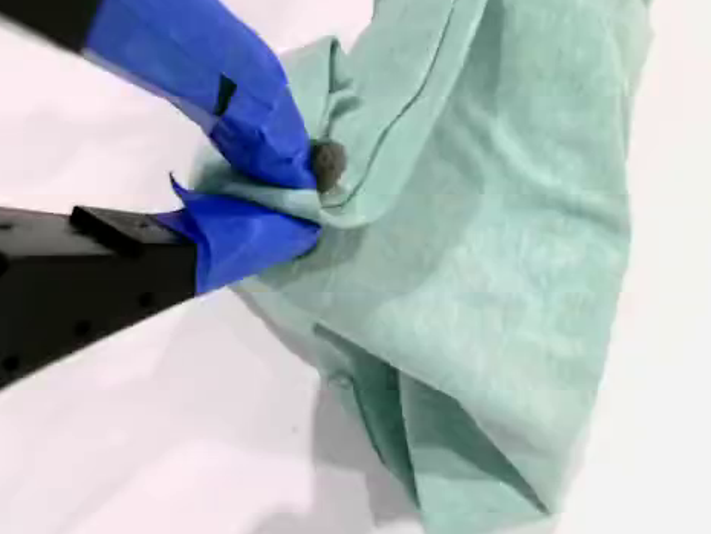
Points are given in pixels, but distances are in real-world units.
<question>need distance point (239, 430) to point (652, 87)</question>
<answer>18.6 centimetres</answer>
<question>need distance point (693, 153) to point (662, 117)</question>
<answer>1.8 centimetres</answer>
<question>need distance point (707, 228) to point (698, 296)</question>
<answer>2.3 centimetres</answer>
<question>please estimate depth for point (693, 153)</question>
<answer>20.4 centimetres</answer>
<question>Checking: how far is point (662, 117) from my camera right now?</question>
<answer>21.2 centimetres</answer>
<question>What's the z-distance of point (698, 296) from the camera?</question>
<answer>18.8 centimetres</answer>
